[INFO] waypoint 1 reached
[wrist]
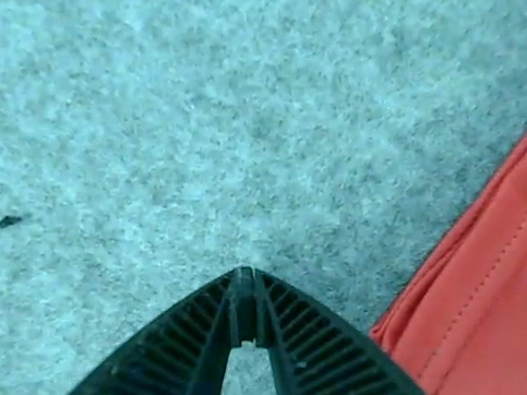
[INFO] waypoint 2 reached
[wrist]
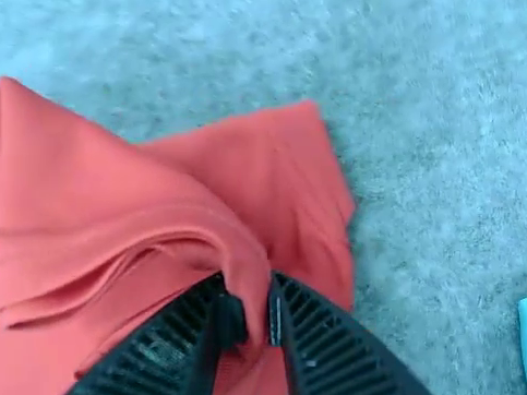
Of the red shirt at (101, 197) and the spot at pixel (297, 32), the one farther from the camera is the spot at pixel (297, 32).
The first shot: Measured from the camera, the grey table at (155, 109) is 12.4 cm away.
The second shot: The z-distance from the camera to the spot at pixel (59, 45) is 22.5 cm.
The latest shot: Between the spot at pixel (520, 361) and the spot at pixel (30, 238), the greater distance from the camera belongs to the spot at pixel (520, 361).
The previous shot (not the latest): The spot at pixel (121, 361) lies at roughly 9.2 cm from the camera.
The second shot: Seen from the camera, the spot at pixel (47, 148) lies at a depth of 15.3 cm.
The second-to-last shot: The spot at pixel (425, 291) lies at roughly 13.1 cm from the camera.
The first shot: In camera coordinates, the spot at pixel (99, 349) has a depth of 13.9 cm.
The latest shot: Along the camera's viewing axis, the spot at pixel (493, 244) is 23.8 cm out.
